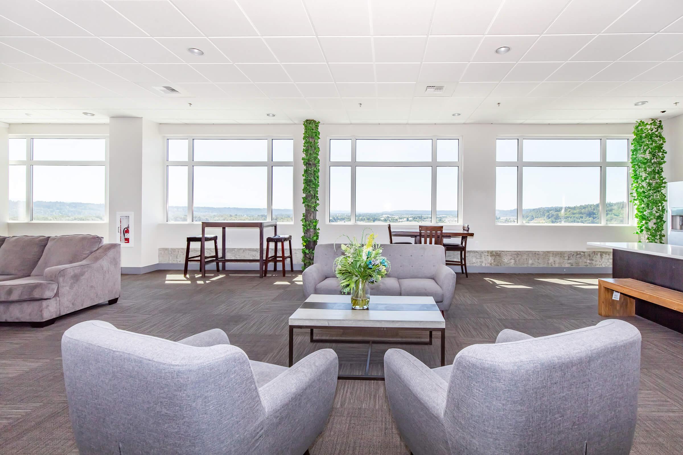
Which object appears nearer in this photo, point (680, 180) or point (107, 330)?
point (107, 330)

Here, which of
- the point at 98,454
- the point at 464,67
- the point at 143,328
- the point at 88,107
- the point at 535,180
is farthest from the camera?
the point at 535,180

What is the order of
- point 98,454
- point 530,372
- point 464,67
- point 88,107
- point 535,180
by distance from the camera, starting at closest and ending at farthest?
point 530,372 → point 98,454 → point 464,67 → point 88,107 → point 535,180

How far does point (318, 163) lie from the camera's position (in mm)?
7211

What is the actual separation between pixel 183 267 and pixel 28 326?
12.1 ft

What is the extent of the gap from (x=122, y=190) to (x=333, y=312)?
6.15 m

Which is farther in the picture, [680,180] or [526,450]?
[680,180]

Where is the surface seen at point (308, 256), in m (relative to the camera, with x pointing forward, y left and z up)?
(7.10, 0.65, -0.56)

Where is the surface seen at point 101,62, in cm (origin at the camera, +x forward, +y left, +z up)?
(444, 296, 203)

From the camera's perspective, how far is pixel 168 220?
782 centimetres

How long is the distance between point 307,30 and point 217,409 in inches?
141

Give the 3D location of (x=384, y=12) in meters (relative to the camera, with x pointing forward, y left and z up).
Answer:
(3.26, -0.39, 1.95)

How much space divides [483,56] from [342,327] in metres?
3.50

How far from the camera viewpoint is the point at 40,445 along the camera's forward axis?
6.15 ft

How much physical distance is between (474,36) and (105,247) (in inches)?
194

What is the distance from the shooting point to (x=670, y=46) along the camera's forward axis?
383cm

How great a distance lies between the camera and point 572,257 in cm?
724

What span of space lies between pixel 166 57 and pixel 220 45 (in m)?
0.79

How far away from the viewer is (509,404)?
40.3 inches

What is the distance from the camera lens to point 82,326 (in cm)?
119

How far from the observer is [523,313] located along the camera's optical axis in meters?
4.30

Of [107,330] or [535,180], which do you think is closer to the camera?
[107,330]

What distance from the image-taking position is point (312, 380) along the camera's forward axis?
1450 mm
